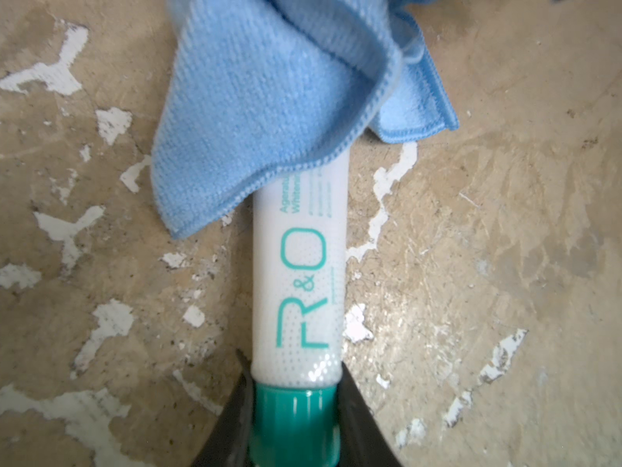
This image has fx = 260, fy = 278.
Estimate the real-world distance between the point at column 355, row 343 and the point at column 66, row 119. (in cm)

14.7

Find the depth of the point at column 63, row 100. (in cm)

10.1

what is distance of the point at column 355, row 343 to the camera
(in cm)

11.2

